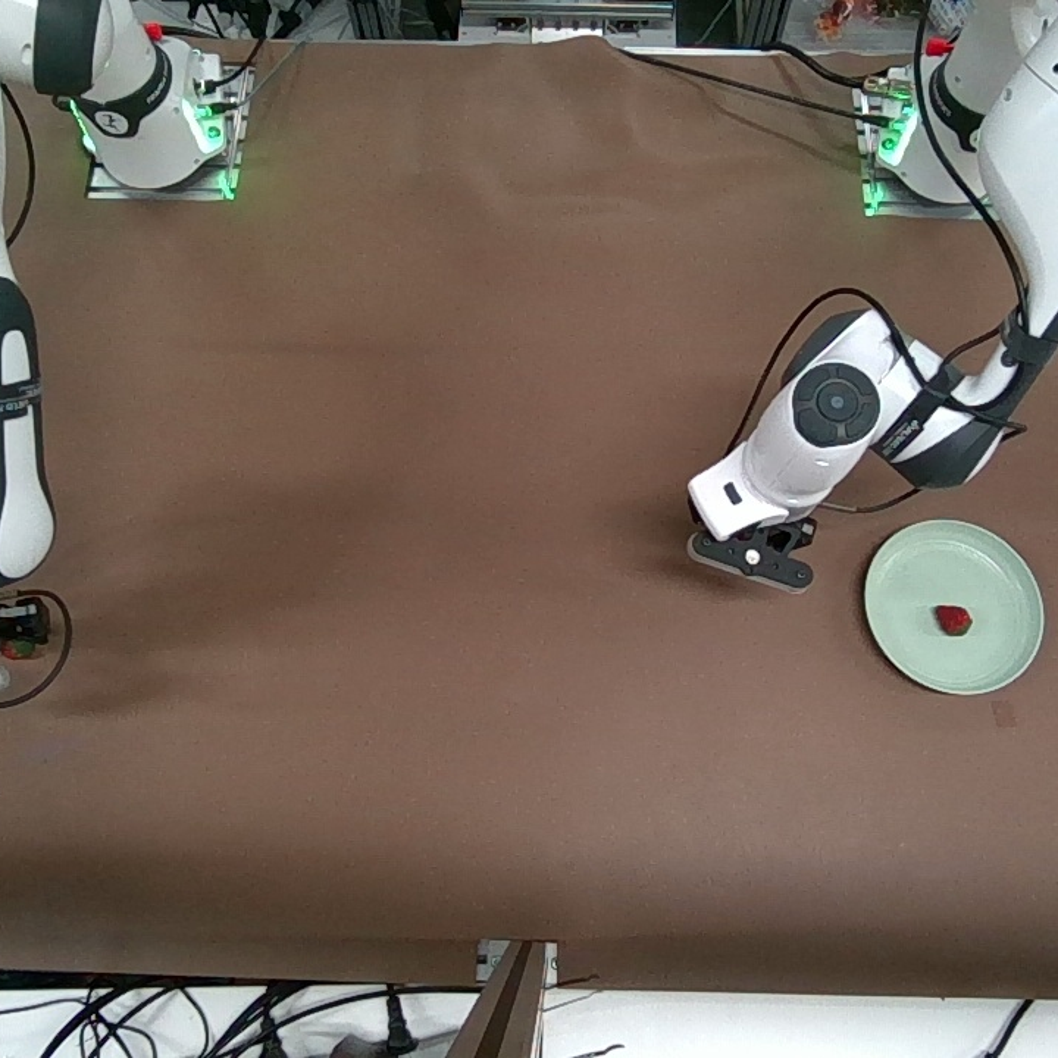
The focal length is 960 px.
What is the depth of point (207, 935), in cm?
96.6
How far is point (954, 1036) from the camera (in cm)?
94.7
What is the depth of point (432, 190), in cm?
124.9
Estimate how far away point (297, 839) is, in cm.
99.6
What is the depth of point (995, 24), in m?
1.02
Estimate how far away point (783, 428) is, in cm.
76.4
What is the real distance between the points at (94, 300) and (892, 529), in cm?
101.2
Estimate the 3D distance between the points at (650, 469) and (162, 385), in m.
0.60
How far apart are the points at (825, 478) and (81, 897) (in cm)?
83.8
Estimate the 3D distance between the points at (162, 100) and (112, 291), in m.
0.24
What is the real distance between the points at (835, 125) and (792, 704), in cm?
78.4
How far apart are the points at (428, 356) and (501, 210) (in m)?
0.22
